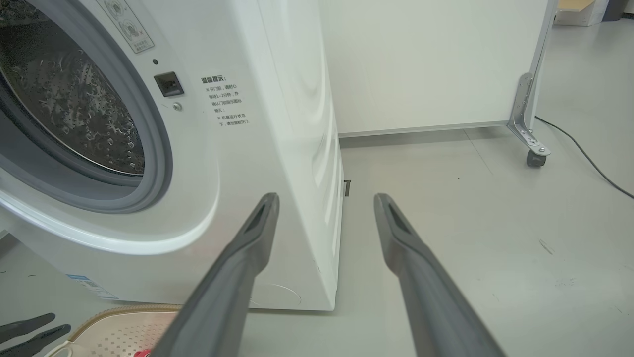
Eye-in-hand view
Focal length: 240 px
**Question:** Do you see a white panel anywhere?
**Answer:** yes

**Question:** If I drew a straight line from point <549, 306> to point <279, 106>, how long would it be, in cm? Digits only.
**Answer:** 55.9

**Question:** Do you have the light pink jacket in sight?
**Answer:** no

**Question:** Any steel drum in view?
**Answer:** yes

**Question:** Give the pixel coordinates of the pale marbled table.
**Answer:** pale marbled table not found

